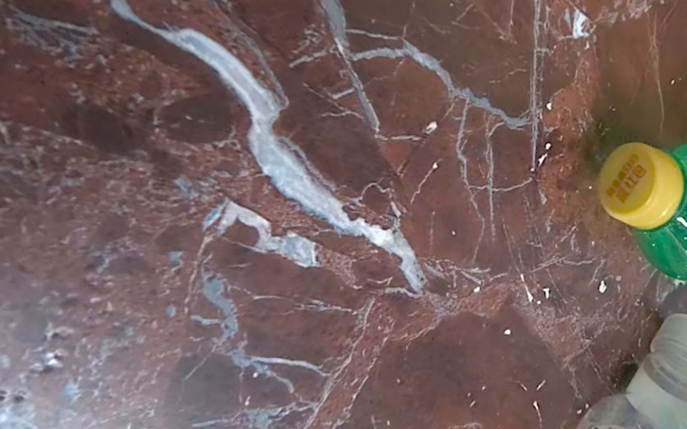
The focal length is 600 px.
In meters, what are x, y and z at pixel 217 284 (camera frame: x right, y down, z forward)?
(-0.033, 0.018, 0.184)

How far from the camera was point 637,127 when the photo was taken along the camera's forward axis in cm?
25.9

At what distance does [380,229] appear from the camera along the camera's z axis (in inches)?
8.08

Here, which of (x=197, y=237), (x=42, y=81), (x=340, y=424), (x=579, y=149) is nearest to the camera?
(x=42, y=81)

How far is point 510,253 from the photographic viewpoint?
0.786 ft

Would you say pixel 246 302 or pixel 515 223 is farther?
pixel 515 223

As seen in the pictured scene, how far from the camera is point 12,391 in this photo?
6.61 inches

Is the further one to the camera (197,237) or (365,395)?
(365,395)

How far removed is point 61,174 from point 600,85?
196 millimetres

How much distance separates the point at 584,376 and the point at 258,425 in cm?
17.3

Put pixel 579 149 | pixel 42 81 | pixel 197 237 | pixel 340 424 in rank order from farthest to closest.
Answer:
1. pixel 579 149
2. pixel 340 424
3. pixel 197 237
4. pixel 42 81

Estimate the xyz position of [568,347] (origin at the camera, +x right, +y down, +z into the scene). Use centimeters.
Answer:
(11.0, 6.1, 27.8)

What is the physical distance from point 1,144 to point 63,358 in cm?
5.1

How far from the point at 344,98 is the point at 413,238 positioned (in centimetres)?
5.5

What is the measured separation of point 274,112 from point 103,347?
0.072m

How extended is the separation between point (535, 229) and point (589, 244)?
0.041m

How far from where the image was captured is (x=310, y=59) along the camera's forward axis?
0.178 m

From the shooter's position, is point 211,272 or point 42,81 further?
point 211,272

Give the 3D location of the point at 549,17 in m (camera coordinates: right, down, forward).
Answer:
(0.079, -0.070, 0.216)

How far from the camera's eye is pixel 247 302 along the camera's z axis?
190 mm

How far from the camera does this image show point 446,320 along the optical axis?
0.761ft

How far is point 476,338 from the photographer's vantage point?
0.798ft

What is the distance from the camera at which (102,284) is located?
170 millimetres
